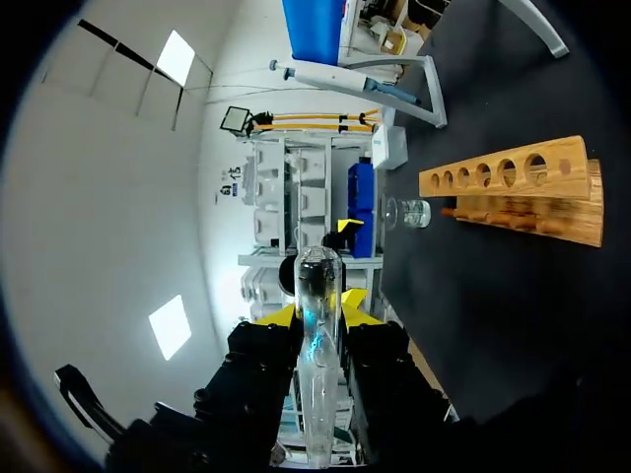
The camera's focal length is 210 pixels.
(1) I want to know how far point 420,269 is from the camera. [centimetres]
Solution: The camera sees point 420,269 at a depth of 43.3 cm.
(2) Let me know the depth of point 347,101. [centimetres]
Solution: The range from the camera to point 347,101 is 216.3 cm.
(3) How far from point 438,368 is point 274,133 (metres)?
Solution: Going straight from point 274,133 to point 438,368 covers 1.965 m.
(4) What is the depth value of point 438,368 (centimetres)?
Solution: Seen from the camera, point 438,368 lies at a depth of 28.7 cm.
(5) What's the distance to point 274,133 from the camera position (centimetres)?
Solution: From where the picture was taken, point 274,133 is about 174.0 cm away.
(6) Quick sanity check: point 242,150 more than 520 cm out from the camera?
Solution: nope
